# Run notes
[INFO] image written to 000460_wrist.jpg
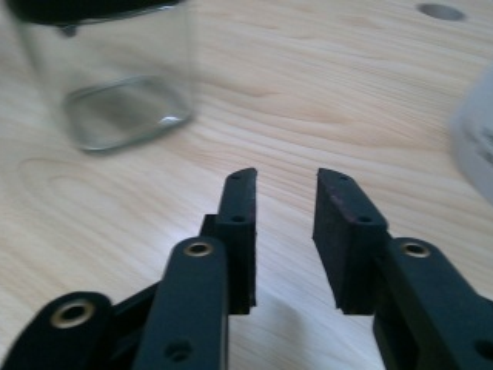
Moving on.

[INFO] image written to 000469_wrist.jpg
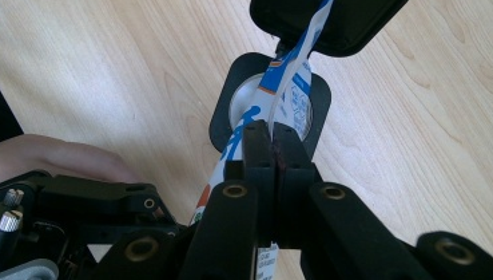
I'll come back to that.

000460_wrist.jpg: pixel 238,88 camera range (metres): 0.223
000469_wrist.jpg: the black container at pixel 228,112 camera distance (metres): 0.195
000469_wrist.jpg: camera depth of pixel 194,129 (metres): 0.274
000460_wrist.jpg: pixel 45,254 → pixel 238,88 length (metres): 0.148
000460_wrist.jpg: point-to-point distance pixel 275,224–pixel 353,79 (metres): 0.146
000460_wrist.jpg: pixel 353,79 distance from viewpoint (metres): 0.240
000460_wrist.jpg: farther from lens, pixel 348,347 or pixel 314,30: pixel 314,30
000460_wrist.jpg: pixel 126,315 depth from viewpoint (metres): 0.064
